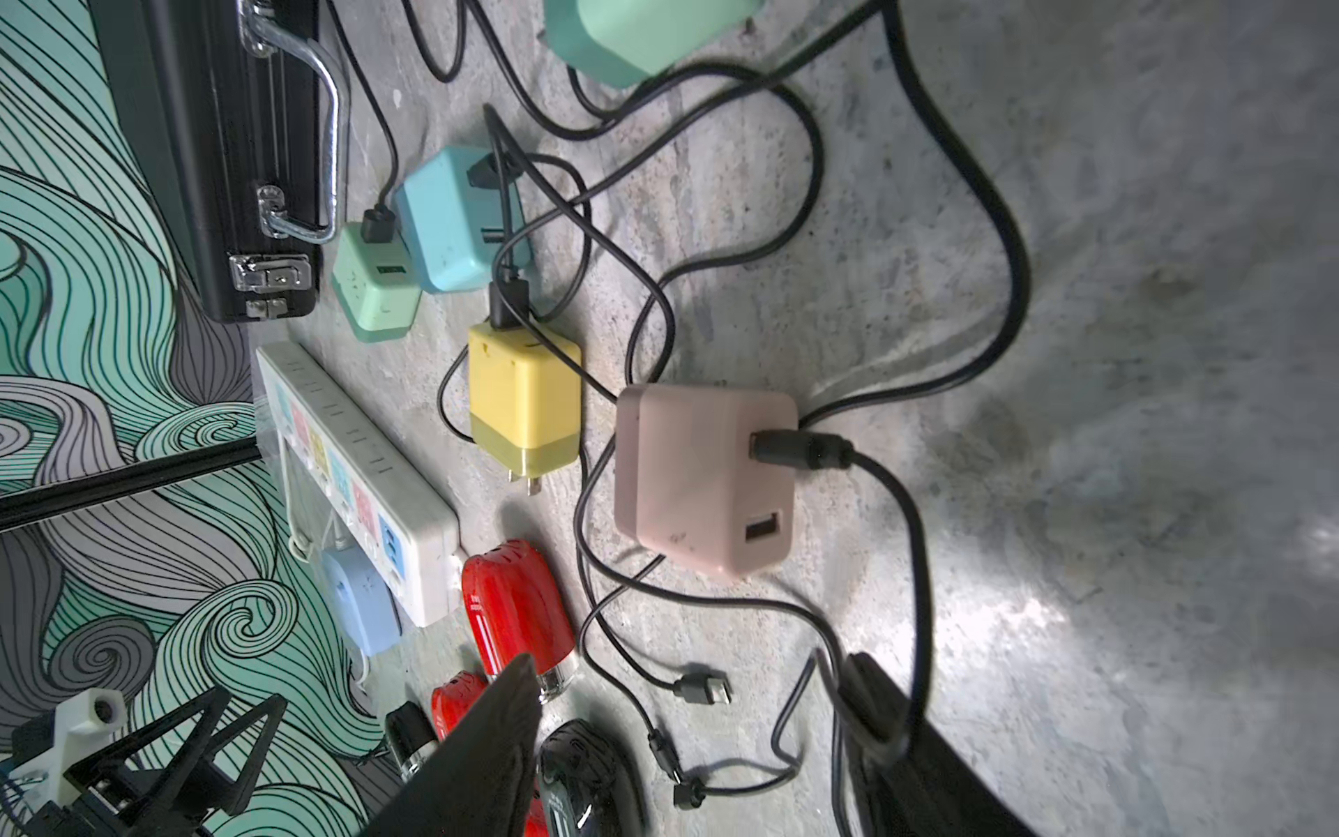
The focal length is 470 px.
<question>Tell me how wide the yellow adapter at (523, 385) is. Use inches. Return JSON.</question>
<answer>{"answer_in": 1.7}</answer>
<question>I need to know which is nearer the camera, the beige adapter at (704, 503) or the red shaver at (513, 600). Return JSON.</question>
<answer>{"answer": "beige adapter"}</answer>
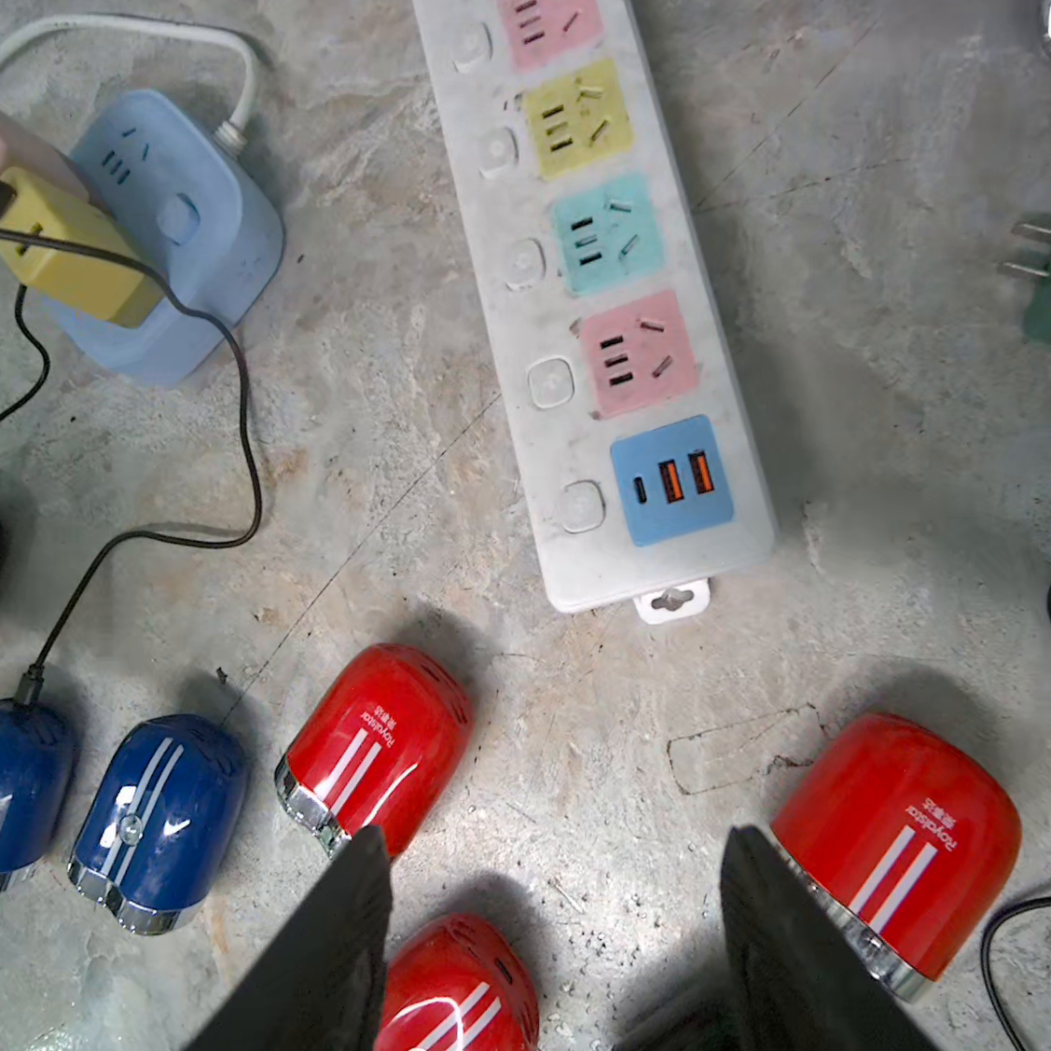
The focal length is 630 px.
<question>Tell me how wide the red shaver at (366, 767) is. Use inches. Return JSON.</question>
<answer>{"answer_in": 2.1}</answer>
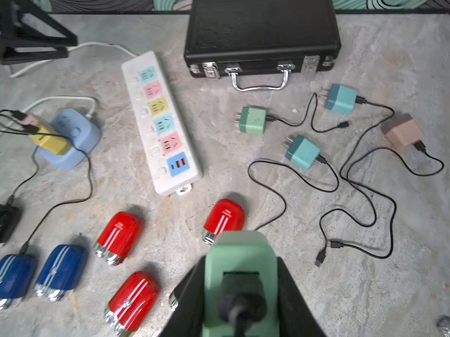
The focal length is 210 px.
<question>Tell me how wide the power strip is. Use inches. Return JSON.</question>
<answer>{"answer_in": 3.2}</answer>
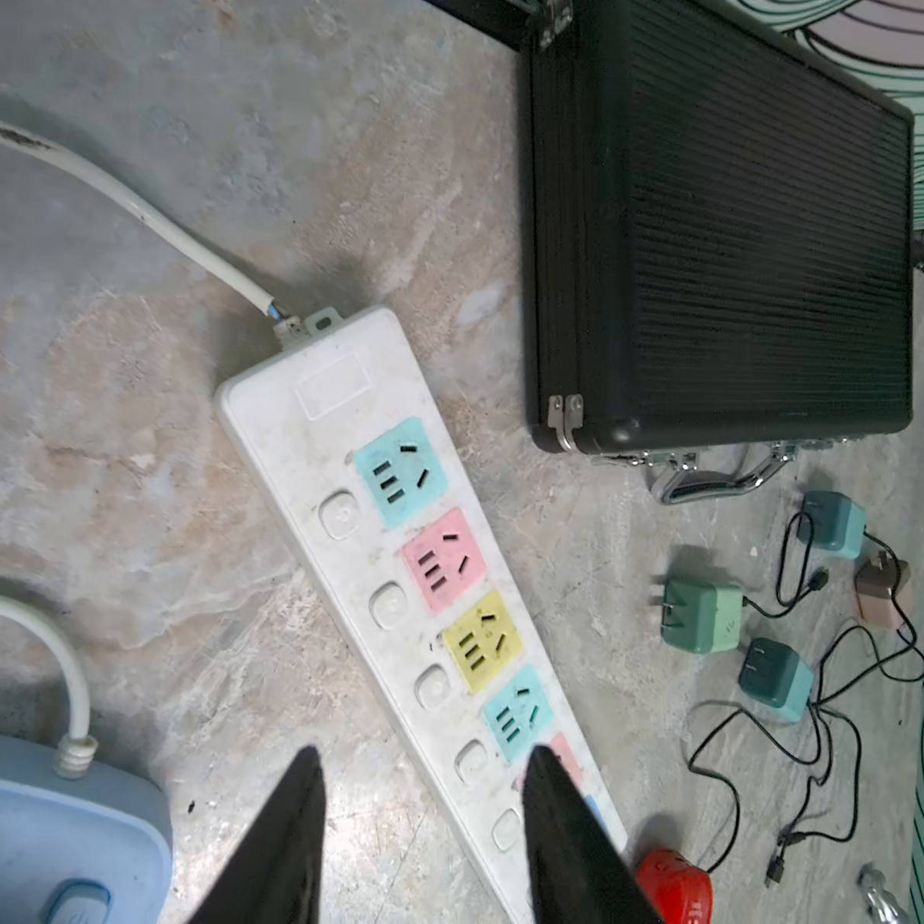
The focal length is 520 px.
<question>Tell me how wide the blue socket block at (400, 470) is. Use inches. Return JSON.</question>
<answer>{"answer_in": 1.3}</answer>
